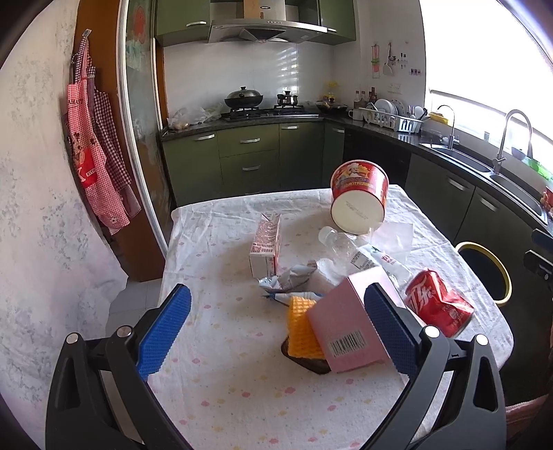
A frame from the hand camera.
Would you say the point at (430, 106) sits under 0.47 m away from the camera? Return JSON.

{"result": false}

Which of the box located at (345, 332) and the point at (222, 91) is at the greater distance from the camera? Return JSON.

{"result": "point at (222, 91)"}

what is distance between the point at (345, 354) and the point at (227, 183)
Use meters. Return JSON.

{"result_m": 1.53}

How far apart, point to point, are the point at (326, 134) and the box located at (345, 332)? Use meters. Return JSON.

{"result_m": 1.66}

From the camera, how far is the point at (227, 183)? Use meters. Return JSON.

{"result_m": 1.56}

